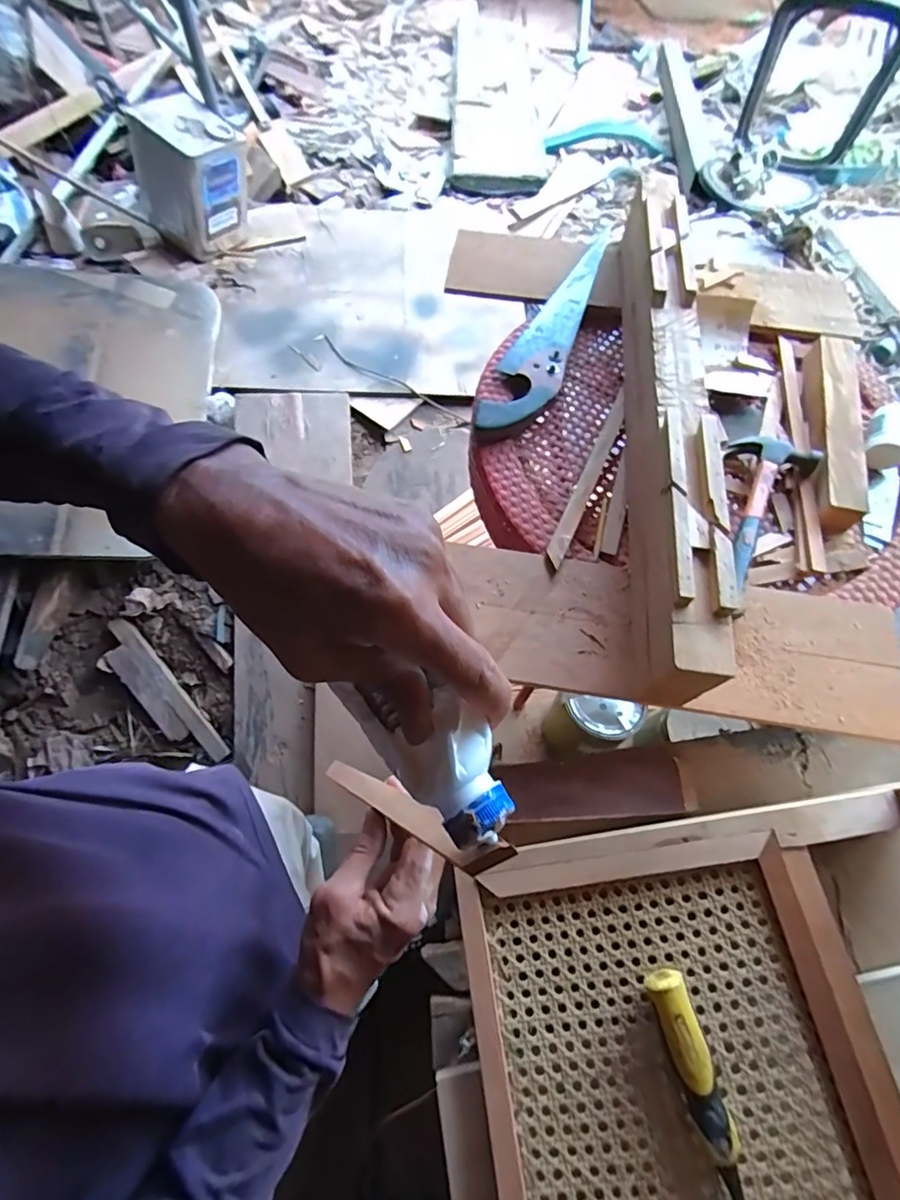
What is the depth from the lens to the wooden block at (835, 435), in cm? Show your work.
Edges: (826, 336), (843, 532)
Physical span across the line of sight ~ 25.0 cm
Apparent span = sqrt((843 - 826)**2 + (532 - 336)**2) = 197 px
Focal length ~ 520 px
Distance from the camera = focal length * physical span / apparent span = 520 * 25.0 / 197 = 66.0 cm
